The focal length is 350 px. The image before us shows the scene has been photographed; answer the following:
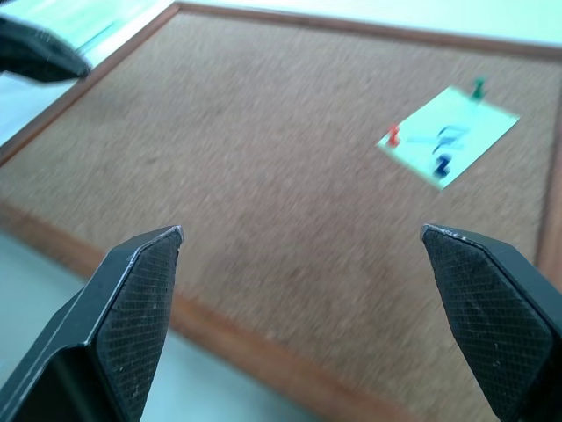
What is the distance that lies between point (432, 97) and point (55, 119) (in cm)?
31.0

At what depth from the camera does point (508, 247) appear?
75mm

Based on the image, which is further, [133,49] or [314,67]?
[133,49]

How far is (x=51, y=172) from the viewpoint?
0.263 metres

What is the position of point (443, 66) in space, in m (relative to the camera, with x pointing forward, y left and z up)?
(0.262, -0.126, 0.109)

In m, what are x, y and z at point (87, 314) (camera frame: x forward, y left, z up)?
(0.061, 0.034, -0.018)

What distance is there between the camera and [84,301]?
6.3 centimetres

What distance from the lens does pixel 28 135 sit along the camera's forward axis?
0.286 meters

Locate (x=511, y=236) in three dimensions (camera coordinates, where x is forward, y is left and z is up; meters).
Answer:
(0.174, -0.118, -0.013)

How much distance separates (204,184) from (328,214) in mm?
88

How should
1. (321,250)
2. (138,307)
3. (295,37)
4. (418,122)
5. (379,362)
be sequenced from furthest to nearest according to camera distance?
(295,37) → (418,122) → (321,250) → (379,362) → (138,307)

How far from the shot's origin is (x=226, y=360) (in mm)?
164

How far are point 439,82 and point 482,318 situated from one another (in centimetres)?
22.4

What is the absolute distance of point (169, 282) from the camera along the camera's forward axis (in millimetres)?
92

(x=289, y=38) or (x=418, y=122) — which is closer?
(x=418, y=122)

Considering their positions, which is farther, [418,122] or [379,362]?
[418,122]

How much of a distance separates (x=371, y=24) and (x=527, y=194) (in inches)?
8.75

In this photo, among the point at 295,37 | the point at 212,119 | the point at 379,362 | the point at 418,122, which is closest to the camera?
the point at 379,362

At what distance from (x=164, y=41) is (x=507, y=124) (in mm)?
323

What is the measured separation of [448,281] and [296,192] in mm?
133

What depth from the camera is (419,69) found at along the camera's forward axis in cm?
26.4

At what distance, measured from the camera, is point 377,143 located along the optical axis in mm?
228

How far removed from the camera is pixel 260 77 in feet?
0.966
